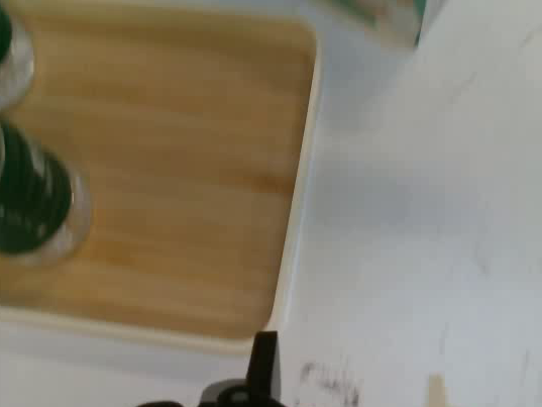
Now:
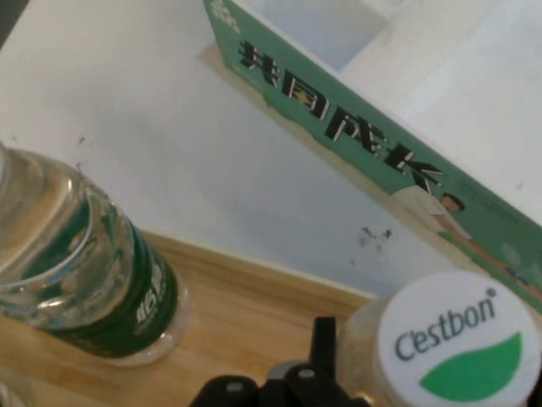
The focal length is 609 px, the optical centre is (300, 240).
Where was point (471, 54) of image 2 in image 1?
out of view
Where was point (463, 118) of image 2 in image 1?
out of view
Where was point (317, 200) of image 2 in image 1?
out of view
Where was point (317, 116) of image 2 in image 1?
out of view
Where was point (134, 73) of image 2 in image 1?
out of view
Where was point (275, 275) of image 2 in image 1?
[107, 16]
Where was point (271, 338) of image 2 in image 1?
[112, 71]
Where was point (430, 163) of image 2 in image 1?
out of view
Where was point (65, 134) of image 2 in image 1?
out of view
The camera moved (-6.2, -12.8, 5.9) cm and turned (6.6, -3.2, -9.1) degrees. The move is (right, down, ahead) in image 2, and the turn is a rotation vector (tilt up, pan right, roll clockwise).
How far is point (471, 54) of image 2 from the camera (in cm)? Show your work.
Match in image 1: out of view, so can't triangulate
Depth ≈ 39.1 cm
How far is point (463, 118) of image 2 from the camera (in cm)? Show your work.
Match in image 1: out of view, so can't triangulate
Depth ≈ 37.5 cm
